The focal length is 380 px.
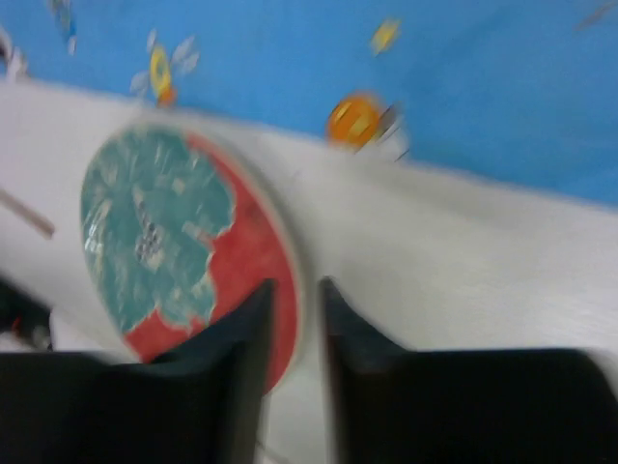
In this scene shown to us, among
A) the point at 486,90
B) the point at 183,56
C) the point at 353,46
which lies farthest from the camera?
the point at 183,56

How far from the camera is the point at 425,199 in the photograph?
7.69 inches

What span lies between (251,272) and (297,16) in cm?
14.9

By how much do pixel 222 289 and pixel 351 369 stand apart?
0.22m

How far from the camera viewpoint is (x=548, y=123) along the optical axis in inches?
6.27

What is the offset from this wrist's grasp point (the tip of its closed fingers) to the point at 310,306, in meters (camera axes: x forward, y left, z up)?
(0.106, -0.005, -0.029)

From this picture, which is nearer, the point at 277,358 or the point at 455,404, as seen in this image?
the point at 455,404

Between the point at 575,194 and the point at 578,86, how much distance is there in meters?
0.04

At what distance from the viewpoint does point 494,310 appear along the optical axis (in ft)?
0.64

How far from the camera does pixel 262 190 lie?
0.802 feet

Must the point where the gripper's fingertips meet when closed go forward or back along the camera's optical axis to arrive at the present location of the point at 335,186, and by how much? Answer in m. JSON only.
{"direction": "forward", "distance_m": 0.069}

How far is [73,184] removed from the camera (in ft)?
1.14

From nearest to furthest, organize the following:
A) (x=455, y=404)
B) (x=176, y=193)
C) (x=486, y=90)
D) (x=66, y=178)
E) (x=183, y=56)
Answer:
(x=455, y=404)
(x=486, y=90)
(x=183, y=56)
(x=176, y=193)
(x=66, y=178)

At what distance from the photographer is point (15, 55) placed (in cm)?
32.6

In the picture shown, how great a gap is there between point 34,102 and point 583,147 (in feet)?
1.35

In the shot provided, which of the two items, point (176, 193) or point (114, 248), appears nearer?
point (176, 193)

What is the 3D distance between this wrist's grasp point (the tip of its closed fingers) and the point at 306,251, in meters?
0.09

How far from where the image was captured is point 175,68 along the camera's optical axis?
0.810 ft

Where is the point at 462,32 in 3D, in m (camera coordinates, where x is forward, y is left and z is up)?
(0.164, -0.066, 0.088)

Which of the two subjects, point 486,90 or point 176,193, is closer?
point 486,90

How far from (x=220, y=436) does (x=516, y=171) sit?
16.3 cm

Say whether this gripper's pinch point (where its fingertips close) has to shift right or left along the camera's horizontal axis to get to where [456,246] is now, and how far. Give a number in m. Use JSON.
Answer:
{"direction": "right", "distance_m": 0.080}

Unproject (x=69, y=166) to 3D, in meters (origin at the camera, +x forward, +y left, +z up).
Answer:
(0.341, 0.218, 0.061)

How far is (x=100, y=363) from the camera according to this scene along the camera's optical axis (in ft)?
0.12

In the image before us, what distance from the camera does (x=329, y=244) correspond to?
0.762 ft

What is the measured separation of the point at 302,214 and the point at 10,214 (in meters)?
0.39

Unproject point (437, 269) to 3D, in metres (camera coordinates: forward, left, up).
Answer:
(0.204, -0.068, -0.018)
